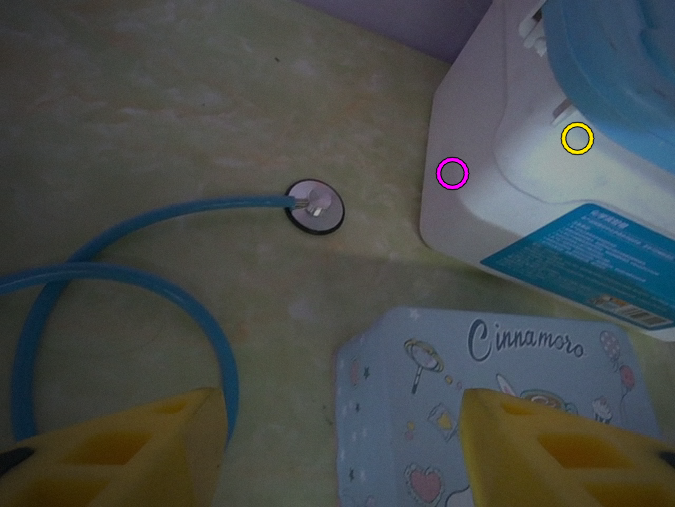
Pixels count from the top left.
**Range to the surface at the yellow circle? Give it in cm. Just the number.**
19.1

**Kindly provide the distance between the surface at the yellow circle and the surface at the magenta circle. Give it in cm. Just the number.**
10.1

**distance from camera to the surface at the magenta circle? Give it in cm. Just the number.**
28.7

